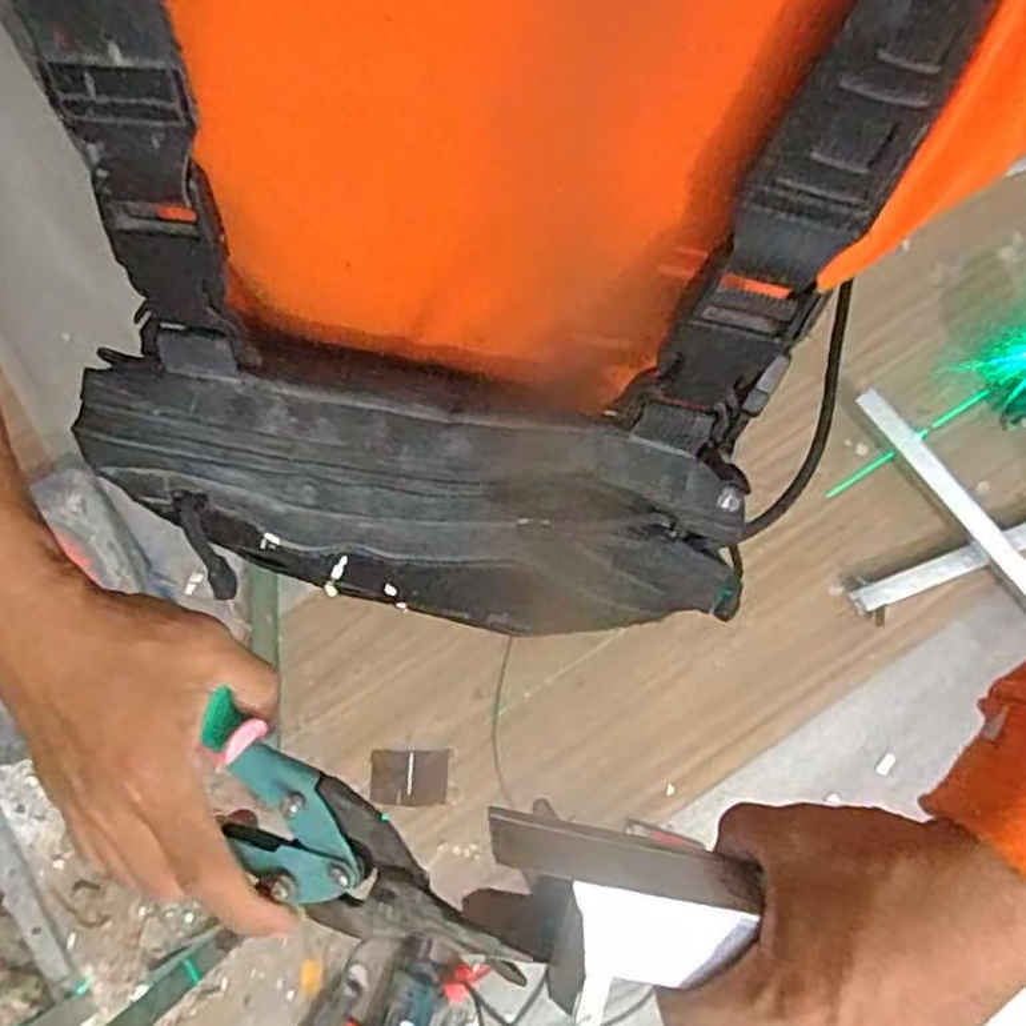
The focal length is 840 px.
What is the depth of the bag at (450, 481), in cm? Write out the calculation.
Edge pixels: (80, 409), (740, 575)
Actual size ≈ 24.9 cm
Size in the image = √((740 − 80)² + (575 − 409)²) = 681 px
Depth = focal length × actual size / size in the image = 840 × 24.9 / 681 = 30.7 cm
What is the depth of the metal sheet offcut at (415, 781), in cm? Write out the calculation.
Edge pixels: (370, 778), (448, 778)
Actual size ≈ 12.5 cm
Size in the image = 448 − 370 = 78 px
Depth = focal length × actual size / size in the image = 840 × 12.5 / 78 = 134.6 cm
